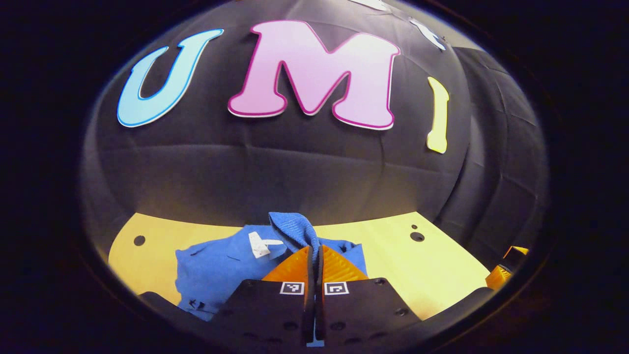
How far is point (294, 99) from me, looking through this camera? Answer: 25.1 cm
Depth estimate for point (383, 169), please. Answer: 39.1 cm
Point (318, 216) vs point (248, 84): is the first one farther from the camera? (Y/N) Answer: Y
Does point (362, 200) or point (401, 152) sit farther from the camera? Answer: Point (362, 200)
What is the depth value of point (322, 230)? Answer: 43.5 cm
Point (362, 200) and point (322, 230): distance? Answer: 15.3 cm
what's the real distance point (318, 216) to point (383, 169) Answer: 23.0 cm
